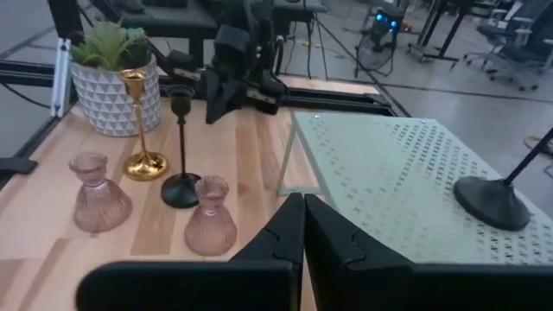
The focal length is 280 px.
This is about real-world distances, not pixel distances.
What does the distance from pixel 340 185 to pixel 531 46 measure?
492.1 centimetres

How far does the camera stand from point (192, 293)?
0.115 feet

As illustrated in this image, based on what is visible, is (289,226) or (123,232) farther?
(123,232)

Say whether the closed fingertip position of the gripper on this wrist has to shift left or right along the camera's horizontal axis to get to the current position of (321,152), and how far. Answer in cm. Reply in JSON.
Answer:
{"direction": "right", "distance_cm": 3.9}

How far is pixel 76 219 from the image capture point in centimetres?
35.4

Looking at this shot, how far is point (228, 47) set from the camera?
1.360 ft

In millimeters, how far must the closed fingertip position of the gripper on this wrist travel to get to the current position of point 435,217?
208

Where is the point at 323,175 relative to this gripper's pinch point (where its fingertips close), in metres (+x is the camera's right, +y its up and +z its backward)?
(0.036, 0.000, -0.168)

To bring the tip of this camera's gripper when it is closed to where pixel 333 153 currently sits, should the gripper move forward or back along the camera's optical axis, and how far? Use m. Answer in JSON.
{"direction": "forward", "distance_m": 0.202}

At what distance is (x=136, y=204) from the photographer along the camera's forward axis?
0.40 metres

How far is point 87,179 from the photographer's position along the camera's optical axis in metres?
0.33

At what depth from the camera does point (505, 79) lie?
4068 millimetres

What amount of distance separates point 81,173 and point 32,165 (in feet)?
0.55

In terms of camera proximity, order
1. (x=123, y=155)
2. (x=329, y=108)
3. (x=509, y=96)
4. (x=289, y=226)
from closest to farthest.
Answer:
(x=289, y=226), (x=123, y=155), (x=329, y=108), (x=509, y=96)

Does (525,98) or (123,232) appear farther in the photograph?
(525,98)

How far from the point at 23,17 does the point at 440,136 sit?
4.01 meters

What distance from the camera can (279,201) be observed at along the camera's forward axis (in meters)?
0.45

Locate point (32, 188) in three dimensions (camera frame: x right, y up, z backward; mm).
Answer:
(-338, -45, -386)

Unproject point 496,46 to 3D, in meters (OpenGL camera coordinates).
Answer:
(3.187, 1.599, -4.034)

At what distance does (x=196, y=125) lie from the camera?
1.872ft

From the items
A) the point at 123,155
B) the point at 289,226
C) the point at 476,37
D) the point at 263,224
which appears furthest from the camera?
the point at 476,37

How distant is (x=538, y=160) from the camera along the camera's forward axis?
94.36 inches

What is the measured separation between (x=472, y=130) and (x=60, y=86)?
307.7 cm

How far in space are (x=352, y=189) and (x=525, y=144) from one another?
320.1 centimetres

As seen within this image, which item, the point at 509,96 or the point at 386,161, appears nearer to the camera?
the point at 386,161

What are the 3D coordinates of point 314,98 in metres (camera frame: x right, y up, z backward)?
(0.101, 0.154, -0.740)

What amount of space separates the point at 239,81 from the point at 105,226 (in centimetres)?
27.4
